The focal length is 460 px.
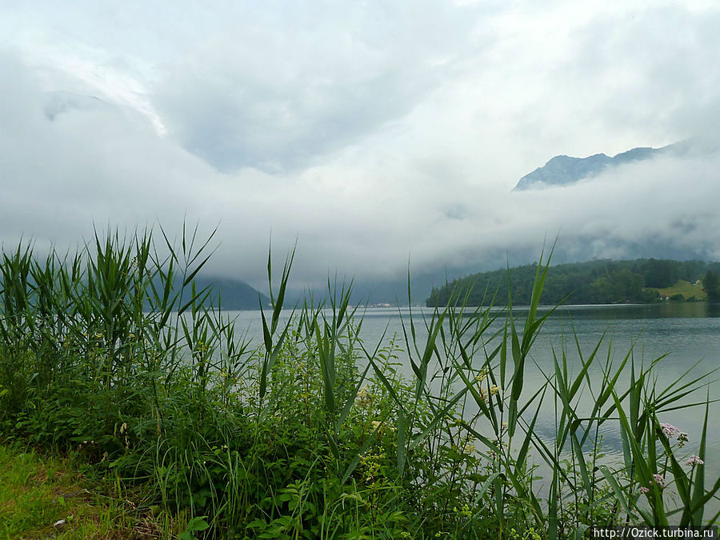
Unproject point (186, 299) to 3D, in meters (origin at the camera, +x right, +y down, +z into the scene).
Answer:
(-1.47, 0.25, 3.89)

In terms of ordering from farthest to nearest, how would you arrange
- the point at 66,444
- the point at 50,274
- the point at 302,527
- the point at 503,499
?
the point at 50,274 → the point at 66,444 → the point at 503,499 → the point at 302,527

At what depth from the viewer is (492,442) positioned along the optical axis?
8.17 ft

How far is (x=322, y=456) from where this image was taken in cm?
285

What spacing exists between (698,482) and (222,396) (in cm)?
280

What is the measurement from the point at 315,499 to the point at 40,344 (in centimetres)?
367

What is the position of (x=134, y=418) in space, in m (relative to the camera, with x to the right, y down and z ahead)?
(-1.66, 1.09, 3.36)

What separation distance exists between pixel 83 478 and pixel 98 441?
0.26 meters

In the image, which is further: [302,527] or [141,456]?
[141,456]

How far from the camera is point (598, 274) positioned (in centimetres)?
4188

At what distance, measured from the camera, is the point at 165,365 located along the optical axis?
3682 mm

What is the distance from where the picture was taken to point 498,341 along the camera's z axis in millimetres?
16703

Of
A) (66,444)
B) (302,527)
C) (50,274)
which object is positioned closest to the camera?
(302,527)

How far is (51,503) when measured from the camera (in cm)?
294

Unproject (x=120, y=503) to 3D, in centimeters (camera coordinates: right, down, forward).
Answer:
(-157, 153, 301)

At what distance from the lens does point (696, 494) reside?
1873 mm

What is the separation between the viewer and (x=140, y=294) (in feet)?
12.3

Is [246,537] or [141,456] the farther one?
[141,456]

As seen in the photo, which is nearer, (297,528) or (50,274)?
(297,528)

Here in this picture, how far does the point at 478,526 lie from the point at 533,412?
7599 millimetres

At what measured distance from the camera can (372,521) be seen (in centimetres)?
234

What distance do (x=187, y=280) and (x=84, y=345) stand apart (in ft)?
4.69

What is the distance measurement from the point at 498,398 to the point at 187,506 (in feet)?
6.74
